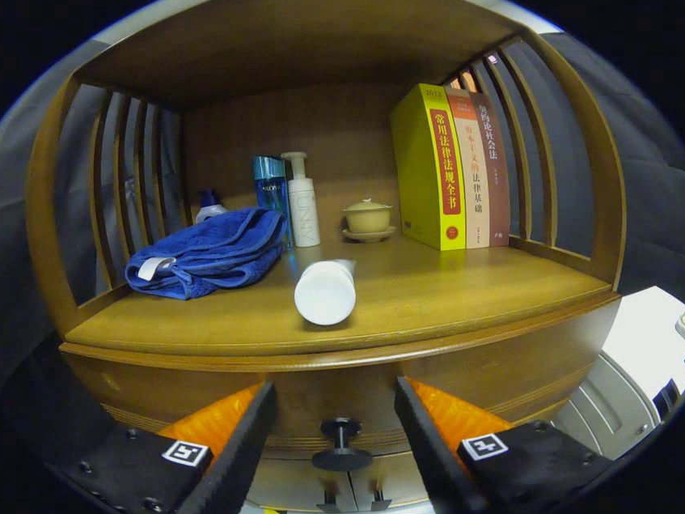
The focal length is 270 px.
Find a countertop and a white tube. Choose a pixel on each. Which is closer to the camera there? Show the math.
Countertop: at (457, 295), depth ≈ 18.5 cm
White tube: at (327, 290), depth ≈ 15.4 cm
Compare the depths: 15.4 < 18.5
Closer: white tube
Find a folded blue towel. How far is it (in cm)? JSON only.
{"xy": [209, 254], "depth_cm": 23.5}
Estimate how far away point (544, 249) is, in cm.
24.4
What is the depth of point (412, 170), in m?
0.358
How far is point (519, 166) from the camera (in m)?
0.249
